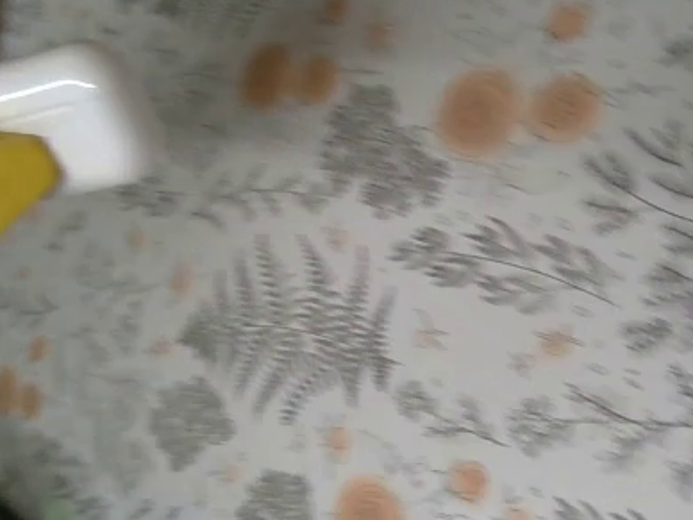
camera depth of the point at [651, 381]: 24.8 centimeters
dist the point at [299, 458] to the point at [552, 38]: 23.2 centimeters
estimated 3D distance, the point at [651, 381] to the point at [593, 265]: 5.0 centimeters
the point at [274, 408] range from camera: 36.8 centimeters
